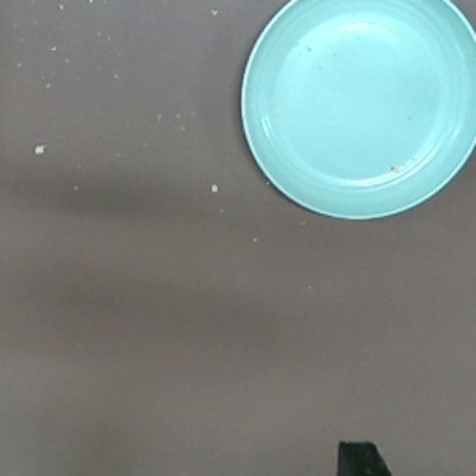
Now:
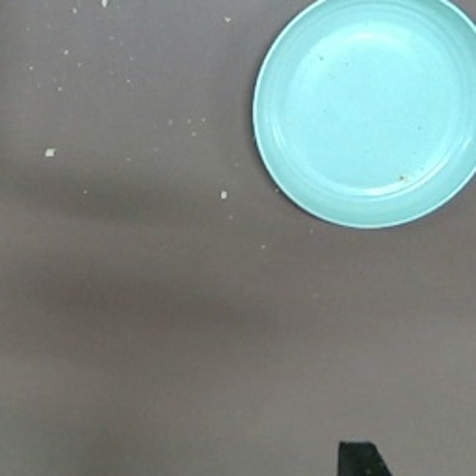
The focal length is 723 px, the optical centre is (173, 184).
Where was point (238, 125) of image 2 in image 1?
[228, 118]
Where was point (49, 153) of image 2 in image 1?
[39, 150]
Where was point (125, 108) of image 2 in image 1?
[114, 104]
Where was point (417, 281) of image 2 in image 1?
[410, 272]
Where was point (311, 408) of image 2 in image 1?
[307, 400]
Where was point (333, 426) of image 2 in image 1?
[331, 423]
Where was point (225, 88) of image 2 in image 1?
[214, 81]
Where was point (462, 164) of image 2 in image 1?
[452, 153]
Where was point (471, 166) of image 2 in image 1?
[461, 155]
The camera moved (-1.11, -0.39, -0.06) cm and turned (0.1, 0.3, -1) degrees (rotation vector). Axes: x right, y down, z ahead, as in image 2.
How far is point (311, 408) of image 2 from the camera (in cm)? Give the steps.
Same point in image 1: (307, 400)
Lens distortion: small
Without the rotation = (307, 400) rotated by (-0.1, -0.3, 1) degrees = (299, 403)
Parallax in x = 299 − 311 = -12 px
Pixels from centre = 299 − 173 = 126 px
Depth = (focal length × move right − pixels from centre × move ahead) ÷ parallax = (723 × (-1.11) − 126 × (-0.06)) ÷ (-12) = (-802.53 − (-7.56)) ÷ (-12) = -794.97 ÷ (-12) = 66.2 cm
